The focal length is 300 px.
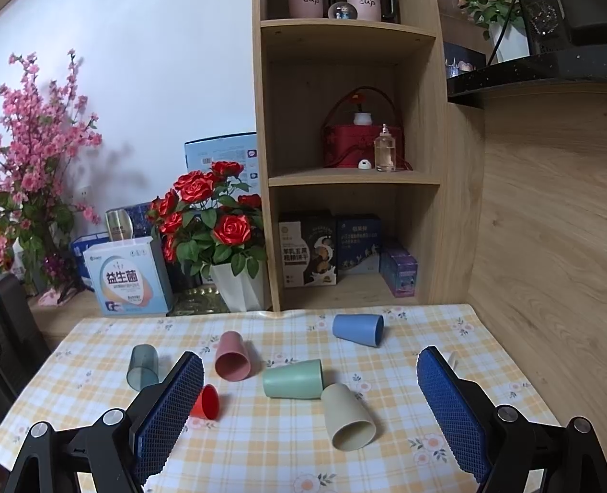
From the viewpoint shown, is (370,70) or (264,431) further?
(370,70)

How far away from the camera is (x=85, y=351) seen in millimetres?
610

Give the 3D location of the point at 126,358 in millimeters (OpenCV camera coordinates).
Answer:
(-439, 264, 598)

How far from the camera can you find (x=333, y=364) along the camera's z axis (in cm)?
57.9

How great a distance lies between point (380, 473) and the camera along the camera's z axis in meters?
0.331

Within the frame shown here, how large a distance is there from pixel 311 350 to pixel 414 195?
0.537 meters

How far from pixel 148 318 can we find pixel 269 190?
51.9cm

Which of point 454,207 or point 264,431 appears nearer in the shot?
point 264,431

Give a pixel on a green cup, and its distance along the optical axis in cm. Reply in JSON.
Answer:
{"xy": [293, 380], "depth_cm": 47.4}

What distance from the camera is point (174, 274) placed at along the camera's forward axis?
94.0 cm

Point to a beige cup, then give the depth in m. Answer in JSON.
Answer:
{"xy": [349, 417], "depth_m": 0.373}

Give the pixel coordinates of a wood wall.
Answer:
[576, 271]

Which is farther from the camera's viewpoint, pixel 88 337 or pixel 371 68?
pixel 371 68

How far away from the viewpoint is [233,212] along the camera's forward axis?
25.77 inches

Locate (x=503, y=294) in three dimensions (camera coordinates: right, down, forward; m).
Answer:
(0.479, 0.102, 0.585)

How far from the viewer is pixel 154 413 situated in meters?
0.069

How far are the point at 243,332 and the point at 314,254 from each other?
1.154 feet

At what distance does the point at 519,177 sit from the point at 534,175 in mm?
51

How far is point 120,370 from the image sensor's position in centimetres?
55.6

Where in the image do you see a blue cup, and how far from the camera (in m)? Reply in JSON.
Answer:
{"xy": [358, 329], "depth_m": 0.617}

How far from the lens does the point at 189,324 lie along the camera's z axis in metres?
0.744
